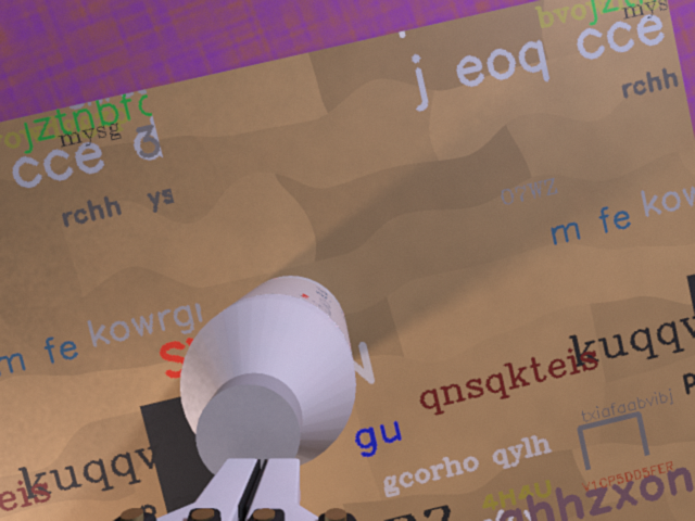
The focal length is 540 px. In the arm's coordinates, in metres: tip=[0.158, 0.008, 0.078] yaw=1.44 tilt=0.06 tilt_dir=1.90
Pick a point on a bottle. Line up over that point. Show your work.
Bottle: pixel (280, 352)
Going straight down, the gripper lands at: (267, 464)
Error right in the image ≈ 0.003 m
Error up in the image ≈ 0.027 m
Image right, in the arm's axes = (cos(yaw), sin(yaw)) = (cos(1.44), sin(1.44)) = (0.130, 0.991)
Image up, in the arm's axes = (-sin(yaw), cos(yaw)) = (-0.991, 0.130)
Move = error right × image right + error up × image up = 0.003 × (0.130, 0.991) + 0.027 × (-0.991, 0.130) = (-0.026, 0.006) m
Target = tip + move = (0.158, 0.008) + (-0.026, 0.006) = (0.132, 0.014) m
Distance to move = √((-0.026)² + 0.006²) = 0.027 m
Lined up before the move (within 0.02 m)? 0.027 ≥ 0.02, so no
